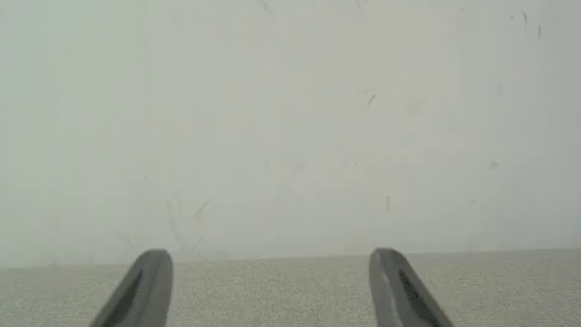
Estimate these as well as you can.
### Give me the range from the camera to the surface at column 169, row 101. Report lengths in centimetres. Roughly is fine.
About 57 centimetres from the camera.

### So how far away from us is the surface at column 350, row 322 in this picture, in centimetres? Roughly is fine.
Roughly 35 centimetres.

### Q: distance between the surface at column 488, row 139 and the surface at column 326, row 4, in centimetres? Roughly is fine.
It's about 24 centimetres.

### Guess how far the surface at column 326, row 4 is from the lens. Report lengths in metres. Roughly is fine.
That's 0.54 metres.

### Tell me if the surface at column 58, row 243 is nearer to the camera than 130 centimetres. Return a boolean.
true

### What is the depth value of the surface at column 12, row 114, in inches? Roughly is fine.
The surface at column 12, row 114 sits about 22 inches away.

